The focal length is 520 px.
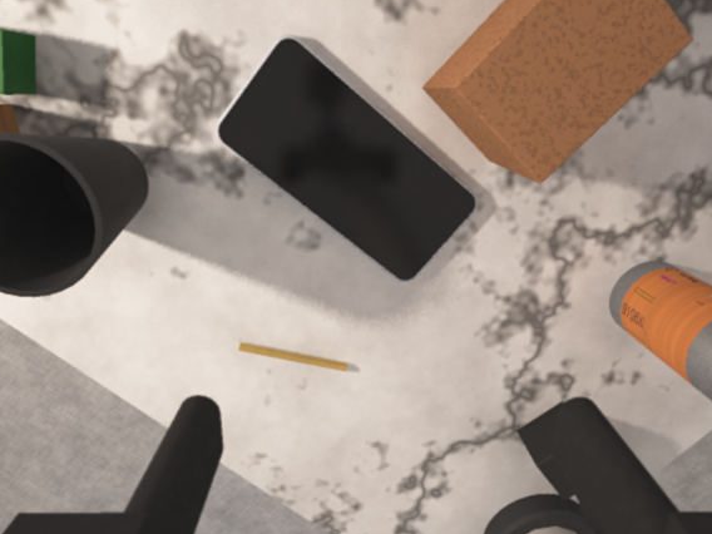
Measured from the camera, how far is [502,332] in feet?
1.168

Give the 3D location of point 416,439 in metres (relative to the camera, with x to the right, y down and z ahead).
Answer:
(0.045, 0.127, 0.381)

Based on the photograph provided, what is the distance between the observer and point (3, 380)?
1055 millimetres

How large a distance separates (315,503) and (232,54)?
317 mm

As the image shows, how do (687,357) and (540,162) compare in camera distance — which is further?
(687,357)

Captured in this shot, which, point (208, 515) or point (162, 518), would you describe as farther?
point (208, 515)

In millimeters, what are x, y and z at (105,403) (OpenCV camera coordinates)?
(-519, 283, 1084)

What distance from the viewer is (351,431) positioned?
0.376m

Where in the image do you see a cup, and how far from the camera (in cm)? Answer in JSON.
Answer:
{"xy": [43, 208], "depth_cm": 28.3}

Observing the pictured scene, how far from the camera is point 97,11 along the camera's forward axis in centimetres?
28.2

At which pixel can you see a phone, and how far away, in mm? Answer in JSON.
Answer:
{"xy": [345, 161], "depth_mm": 305}

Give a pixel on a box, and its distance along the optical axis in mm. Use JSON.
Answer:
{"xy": [555, 67], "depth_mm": 224}

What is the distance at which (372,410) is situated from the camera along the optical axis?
0.371 m

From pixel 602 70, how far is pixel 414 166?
113mm

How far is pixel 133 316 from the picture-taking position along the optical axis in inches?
13.31

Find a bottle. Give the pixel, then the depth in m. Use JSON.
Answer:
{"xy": [695, 331], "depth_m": 0.274}

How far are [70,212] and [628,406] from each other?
1.301 feet

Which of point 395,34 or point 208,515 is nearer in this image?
point 395,34

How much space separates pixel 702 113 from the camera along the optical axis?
1.035ft

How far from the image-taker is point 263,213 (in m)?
0.321

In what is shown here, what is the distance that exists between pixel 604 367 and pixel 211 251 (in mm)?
283
